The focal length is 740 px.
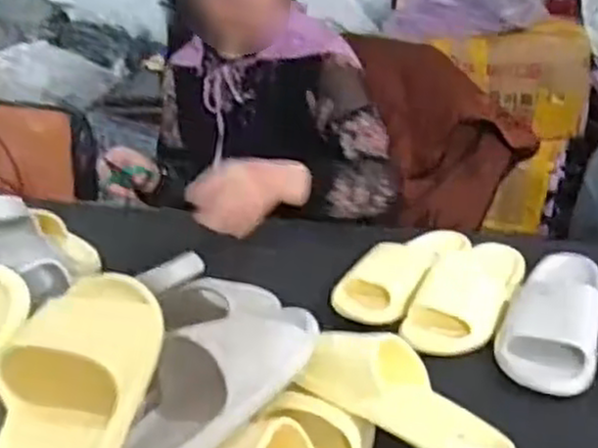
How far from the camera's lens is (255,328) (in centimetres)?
71.6

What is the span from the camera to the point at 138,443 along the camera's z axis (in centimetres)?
64.0

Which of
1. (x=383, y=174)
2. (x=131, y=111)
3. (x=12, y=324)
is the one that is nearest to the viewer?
(x=12, y=324)

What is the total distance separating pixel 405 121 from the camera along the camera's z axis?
61.47 inches

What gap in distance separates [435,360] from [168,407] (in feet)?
1.02

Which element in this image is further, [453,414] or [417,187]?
[417,187]

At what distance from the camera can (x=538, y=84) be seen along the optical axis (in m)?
2.44

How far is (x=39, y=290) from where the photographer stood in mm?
793

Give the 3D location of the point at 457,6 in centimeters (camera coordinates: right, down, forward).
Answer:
(51.4, -70.2, 234.1)

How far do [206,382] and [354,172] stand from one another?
56.3 cm

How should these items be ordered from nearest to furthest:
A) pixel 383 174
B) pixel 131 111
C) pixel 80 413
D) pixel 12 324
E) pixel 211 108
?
1. pixel 80 413
2. pixel 12 324
3. pixel 383 174
4. pixel 211 108
5. pixel 131 111

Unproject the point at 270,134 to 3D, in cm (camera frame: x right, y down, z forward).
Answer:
(-4.2, -15.3, 129.3)

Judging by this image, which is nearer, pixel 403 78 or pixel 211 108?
pixel 211 108

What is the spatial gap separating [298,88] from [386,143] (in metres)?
0.18

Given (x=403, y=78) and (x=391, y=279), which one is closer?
(x=391, y=279)

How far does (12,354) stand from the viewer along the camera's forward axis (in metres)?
0.61

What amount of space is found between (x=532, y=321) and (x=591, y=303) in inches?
2.87

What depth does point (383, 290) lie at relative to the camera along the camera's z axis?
915 millimetres

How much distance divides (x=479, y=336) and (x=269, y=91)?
62.1 centimetres

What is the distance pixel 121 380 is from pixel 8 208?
1.458ft

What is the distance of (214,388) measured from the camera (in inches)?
25.04

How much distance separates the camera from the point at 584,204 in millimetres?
1584

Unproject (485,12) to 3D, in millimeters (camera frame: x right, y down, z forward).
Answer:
(610, -691, 2349)
